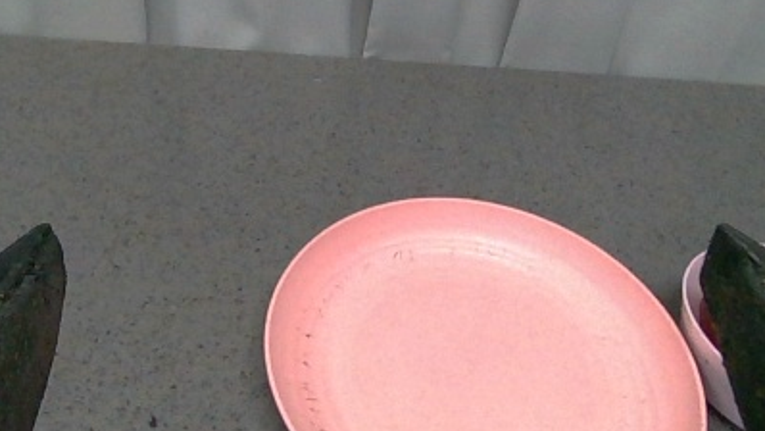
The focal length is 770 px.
Before grasping the plate at (483, 372), what lateral and vertical alignment move is needed (cm)? Use signs: + is right and down. -> (8.7, 26.5)
How far away along the pointing direction is the plate at (483, 372) from the gripper fingertips (cm)? -> 21.0
